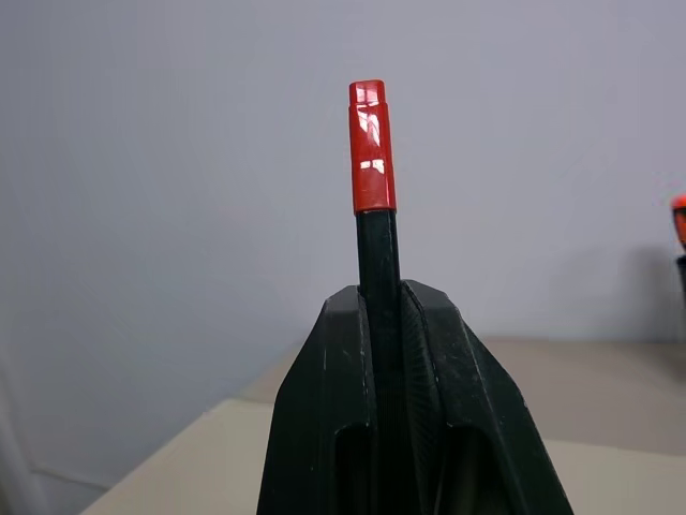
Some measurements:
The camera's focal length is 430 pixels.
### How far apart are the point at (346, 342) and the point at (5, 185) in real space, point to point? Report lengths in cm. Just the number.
98.6

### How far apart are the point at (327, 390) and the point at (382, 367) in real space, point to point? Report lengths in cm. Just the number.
2.5

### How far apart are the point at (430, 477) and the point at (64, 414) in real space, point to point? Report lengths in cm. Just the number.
103.2

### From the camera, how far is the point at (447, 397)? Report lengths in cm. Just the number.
6.0

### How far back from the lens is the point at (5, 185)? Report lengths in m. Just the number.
0.799

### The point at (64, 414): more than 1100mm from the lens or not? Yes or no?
no

